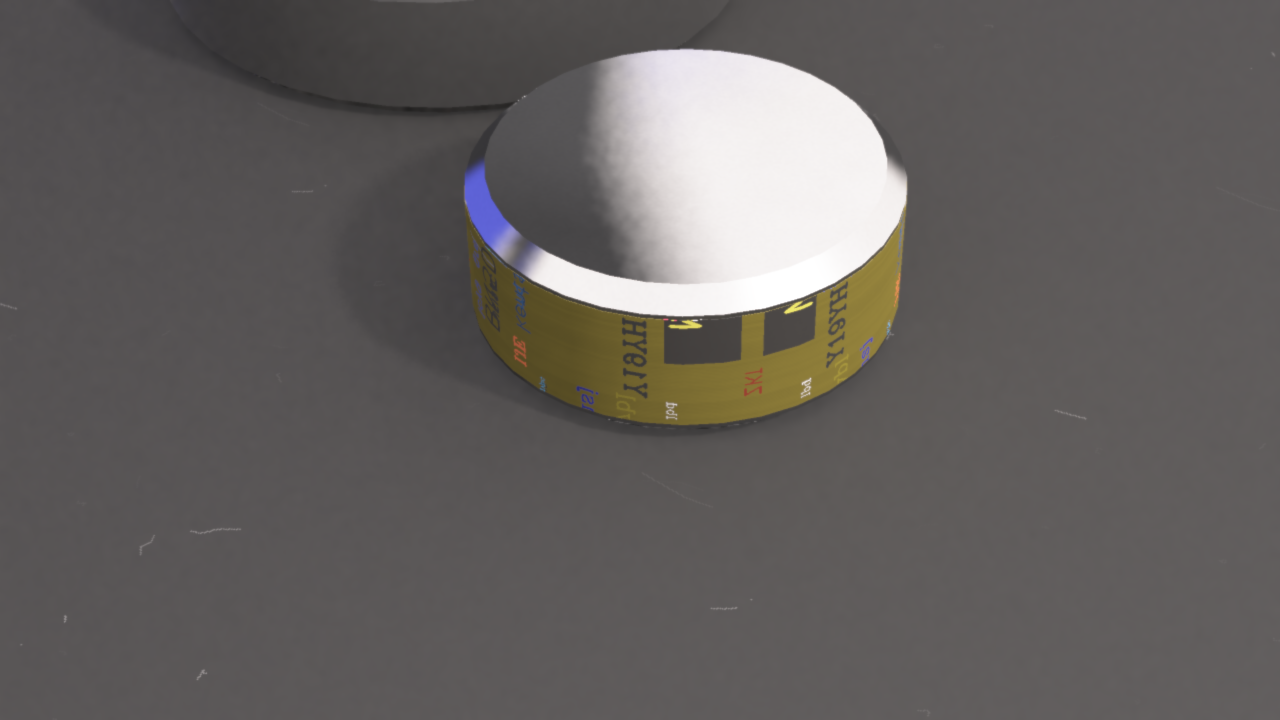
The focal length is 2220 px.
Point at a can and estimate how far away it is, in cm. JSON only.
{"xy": [685, 238], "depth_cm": 40.5}
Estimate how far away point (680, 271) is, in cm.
39.7
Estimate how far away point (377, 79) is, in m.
0.49
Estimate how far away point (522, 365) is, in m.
0.42
